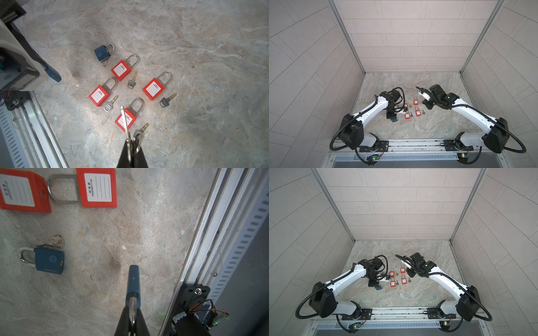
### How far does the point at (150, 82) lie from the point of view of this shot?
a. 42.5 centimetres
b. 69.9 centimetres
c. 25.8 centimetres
c. 25.8 centimetres

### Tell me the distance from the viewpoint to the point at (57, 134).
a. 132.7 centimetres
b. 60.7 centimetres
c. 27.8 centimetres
c. 27.8 centimetres

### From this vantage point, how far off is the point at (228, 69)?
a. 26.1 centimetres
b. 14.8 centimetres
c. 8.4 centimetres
a. 26.1 centimetres

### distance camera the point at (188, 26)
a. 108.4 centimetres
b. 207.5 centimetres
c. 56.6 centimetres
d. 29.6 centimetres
d. 29.6 centimetres

